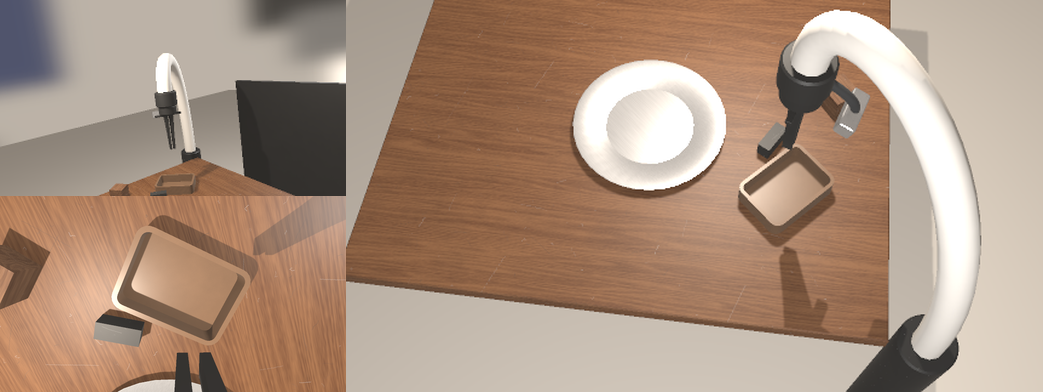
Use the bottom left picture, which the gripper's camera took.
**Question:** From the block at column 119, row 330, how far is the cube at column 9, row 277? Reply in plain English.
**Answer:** About 0.120 meters.

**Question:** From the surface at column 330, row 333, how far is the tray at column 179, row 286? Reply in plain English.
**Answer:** About 0.212 meters.

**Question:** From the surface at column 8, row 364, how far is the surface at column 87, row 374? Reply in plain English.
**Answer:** About 0.108 meters.

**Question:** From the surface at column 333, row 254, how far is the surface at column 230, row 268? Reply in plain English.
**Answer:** About 0.136 meters.

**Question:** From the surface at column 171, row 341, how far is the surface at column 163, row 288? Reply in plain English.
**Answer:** About 0.073 meters.

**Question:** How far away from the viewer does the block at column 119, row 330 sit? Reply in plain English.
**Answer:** 0.243 meters, roughly.

